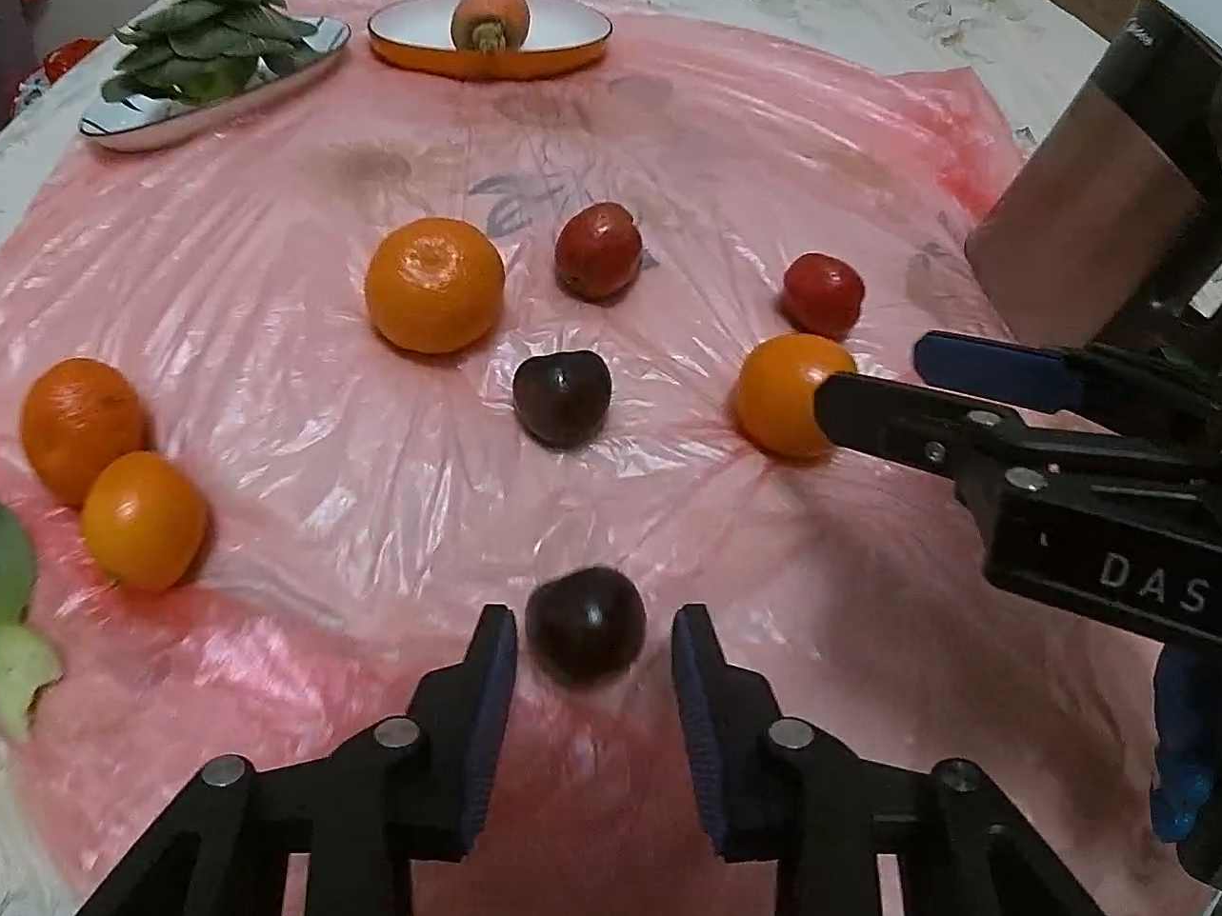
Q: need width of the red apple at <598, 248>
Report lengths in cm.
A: 3.2 centimeters.
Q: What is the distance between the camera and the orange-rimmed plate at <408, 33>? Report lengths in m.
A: 0.296 meters.
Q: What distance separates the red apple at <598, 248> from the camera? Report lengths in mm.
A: 187 millimeters.
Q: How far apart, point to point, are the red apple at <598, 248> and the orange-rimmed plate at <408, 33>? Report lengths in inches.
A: 10.7 inches.
